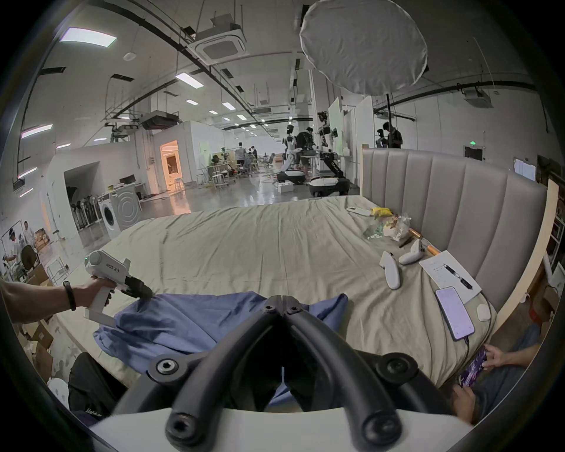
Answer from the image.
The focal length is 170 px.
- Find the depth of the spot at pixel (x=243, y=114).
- 633.0 cm.
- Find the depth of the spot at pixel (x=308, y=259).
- 53.0 cm.
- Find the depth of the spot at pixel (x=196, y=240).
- 71.7 cm.
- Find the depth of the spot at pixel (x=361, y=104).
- 227.7 cm.
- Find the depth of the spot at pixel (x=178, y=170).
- 623.8 cm.
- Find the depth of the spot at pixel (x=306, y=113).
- 619.7 cm.
